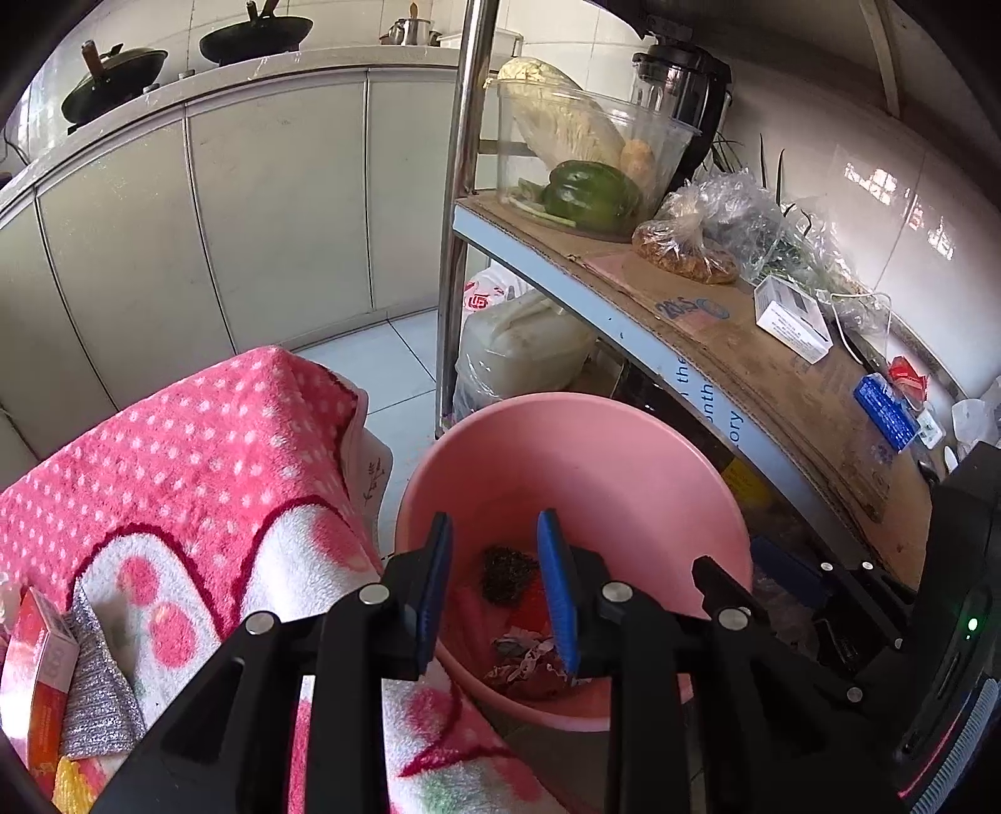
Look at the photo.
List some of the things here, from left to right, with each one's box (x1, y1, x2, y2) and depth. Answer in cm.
- pink plastic basin: [395, 393, 752, 731]; 31.5 cm
- clear plastic bag: [454, 291, 596, 420]; 48.8 cm
- clear plastic bin: [495, 80, 698, 242]; 33.2 cm
- green bell pepper: [541, 160, 643, 236]; 33.4 cm
- clear plastic bag: [632, 185, 740, 284]; 30.7 cm
- clear plastic bag: [698, 170, 789, 283]; 31.9 cm
- small white box: [754, 276, 833, 364]; 24.4 cm

